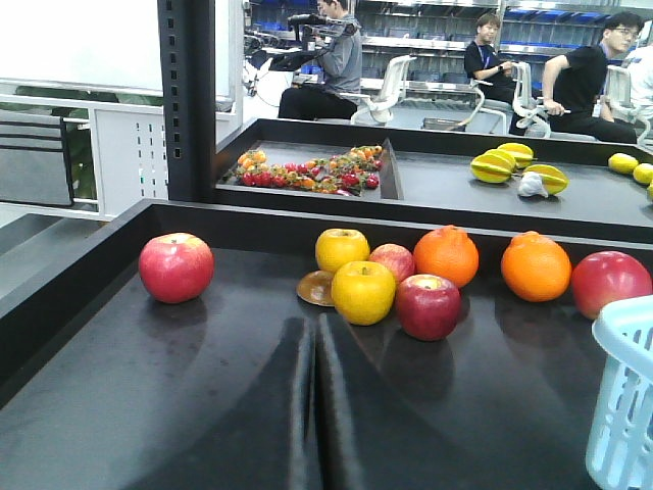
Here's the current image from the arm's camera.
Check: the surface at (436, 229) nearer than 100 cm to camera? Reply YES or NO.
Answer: YES
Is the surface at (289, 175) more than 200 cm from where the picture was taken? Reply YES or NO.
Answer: NO
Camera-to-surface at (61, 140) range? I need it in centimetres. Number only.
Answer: 152.4
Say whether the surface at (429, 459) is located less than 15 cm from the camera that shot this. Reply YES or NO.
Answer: YES
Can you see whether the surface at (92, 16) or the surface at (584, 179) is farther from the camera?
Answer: surface at (92, 16)
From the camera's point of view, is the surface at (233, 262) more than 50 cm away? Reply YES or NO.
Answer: YES
